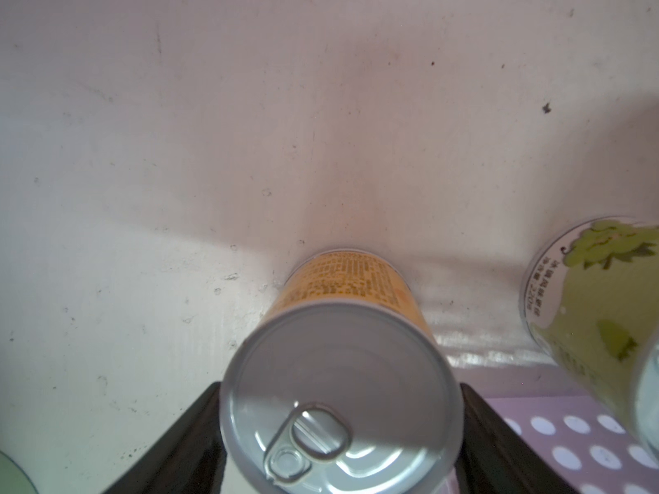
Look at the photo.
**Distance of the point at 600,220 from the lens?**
11.8 centimeters

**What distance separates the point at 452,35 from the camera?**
11.4 centimeters

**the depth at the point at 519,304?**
13.6 centimeters

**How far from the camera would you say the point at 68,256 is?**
16.0 centimeters

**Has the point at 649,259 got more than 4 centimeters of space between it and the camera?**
yep

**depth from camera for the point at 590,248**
10.7 centimeters

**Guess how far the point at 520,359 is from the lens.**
14.3 centimeters

